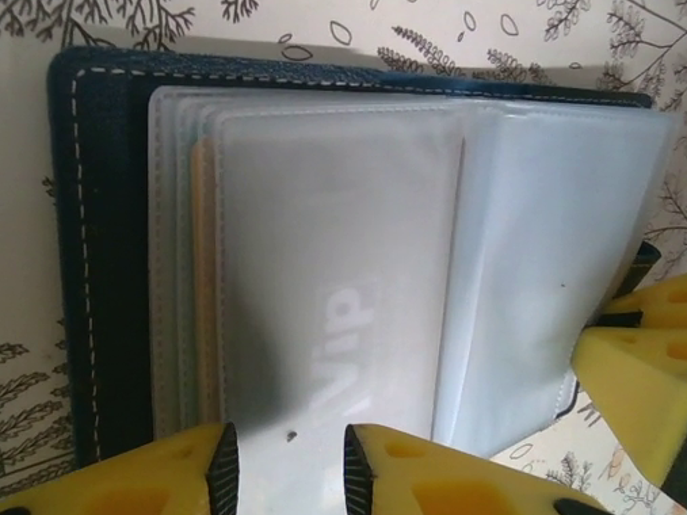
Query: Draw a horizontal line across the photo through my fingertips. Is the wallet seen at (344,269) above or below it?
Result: above
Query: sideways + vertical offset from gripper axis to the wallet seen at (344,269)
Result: right: 1.0 cm; up: 2.6 cm
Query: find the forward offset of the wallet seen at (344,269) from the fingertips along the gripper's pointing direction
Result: 1.8 cm
